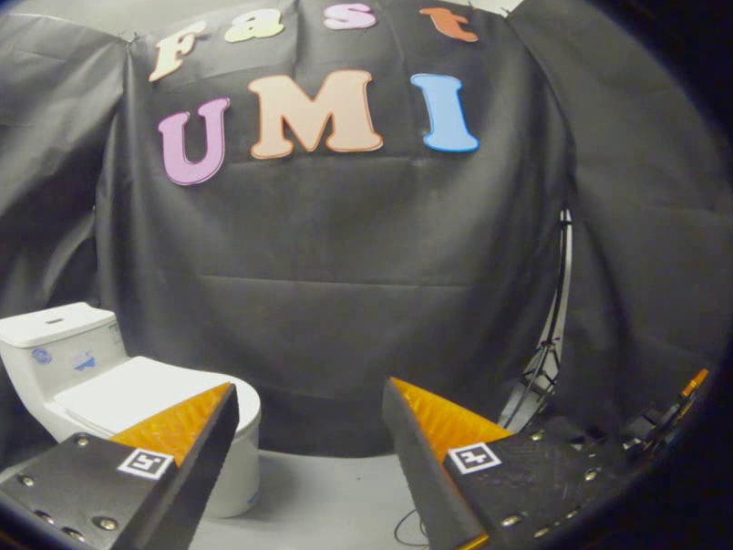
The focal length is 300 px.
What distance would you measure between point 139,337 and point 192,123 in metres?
0.894

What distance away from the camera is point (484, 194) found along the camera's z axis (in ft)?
2.451

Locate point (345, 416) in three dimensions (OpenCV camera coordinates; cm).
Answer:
(-4.8, 50.2, 83.1)

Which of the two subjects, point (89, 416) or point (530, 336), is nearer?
point (89, 416)

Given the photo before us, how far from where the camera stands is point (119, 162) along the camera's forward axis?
2.413ft

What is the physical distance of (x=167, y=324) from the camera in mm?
852

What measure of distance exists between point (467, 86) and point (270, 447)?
153.2 cm

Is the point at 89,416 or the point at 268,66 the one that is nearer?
the point at 89,416

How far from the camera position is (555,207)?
788 millimetres

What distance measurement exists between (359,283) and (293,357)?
1.023 feet

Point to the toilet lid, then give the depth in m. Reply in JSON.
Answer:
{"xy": [132, 389], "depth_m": 0.502}

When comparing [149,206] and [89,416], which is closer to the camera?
[89,416]

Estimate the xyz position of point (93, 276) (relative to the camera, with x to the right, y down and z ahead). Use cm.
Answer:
(-92.8, 0.9, 71.1)

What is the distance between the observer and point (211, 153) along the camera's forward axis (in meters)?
0.746

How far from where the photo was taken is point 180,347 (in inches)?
33.56

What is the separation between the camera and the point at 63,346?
0.422m

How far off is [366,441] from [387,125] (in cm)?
110.6

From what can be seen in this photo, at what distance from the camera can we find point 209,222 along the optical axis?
31.53 inches
